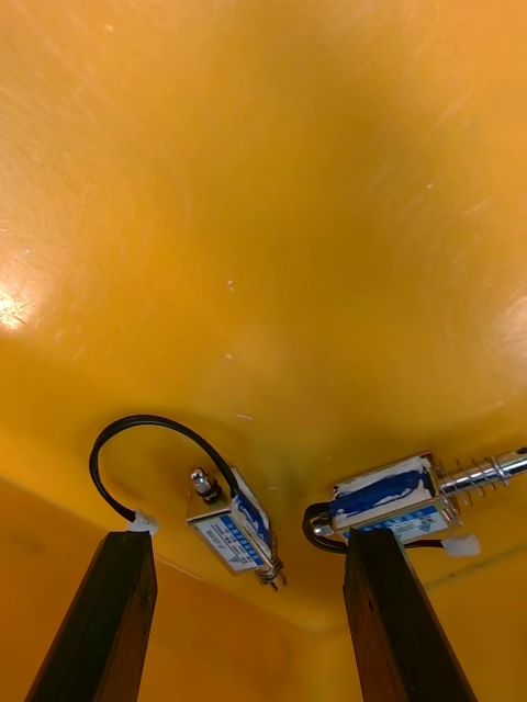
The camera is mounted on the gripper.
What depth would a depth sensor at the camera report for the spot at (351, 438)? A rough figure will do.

11cm

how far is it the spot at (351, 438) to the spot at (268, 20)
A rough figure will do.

9cm

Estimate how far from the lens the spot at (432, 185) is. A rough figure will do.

8cm

